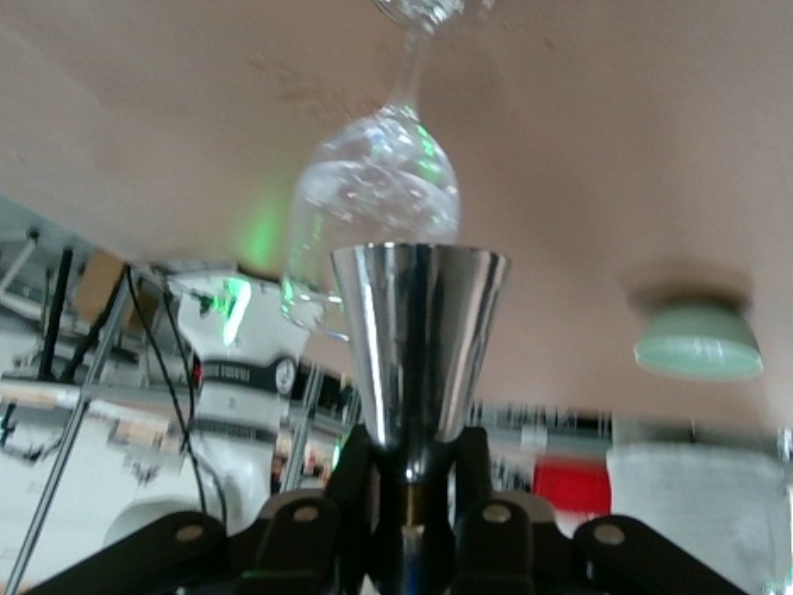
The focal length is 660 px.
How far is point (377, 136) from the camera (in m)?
0.320
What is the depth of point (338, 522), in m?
0.116
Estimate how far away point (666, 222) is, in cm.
56.5
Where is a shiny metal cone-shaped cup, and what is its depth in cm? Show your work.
Location: (421, 302)
Endpoints: (421, 244), (421, 480)
Span in pixels = 480 − 244 = 236 px
Physical span ≈ 5.0 cm
Distance = focal length × physical span / span in pixels = 660 × 5.0 / 236 = 14.0 cm
